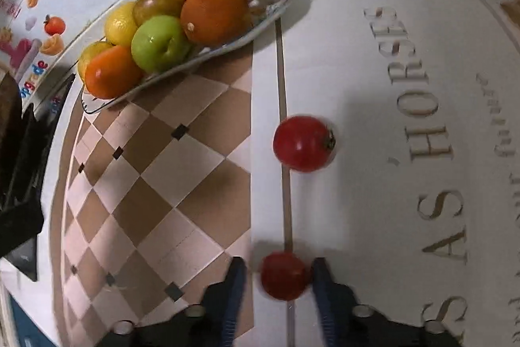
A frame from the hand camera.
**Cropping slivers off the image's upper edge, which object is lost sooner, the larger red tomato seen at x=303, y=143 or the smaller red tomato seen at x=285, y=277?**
the larger red tomato

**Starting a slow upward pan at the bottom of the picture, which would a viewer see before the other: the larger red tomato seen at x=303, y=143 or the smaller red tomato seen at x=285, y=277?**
the smaller red tomato

